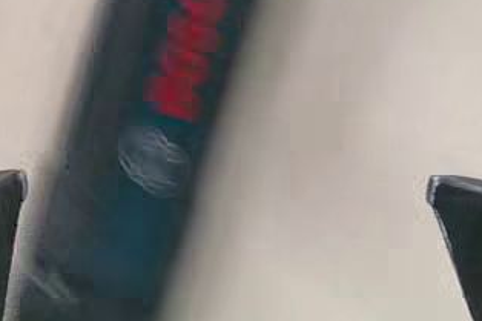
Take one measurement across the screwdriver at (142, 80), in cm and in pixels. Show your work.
Actual size ≈ 3.5 cm
Opposite edges: (81, 60), (218, 105)
Size in pixels = sqrt((218 - 81)^2 + (105 - 60)^2) = 144 px
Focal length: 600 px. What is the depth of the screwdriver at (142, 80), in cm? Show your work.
Depth = focal length * actual size / size in pixels = 600 * 3.5 / 144 = 14.6 cm
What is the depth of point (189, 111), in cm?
13.7
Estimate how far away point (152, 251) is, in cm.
14.0
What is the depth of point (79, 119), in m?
0.139
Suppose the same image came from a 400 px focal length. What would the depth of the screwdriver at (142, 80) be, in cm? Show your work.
Depth = focal length * actual size / size in pixels = 400 * 3.5 / 144 = 9.7 cm
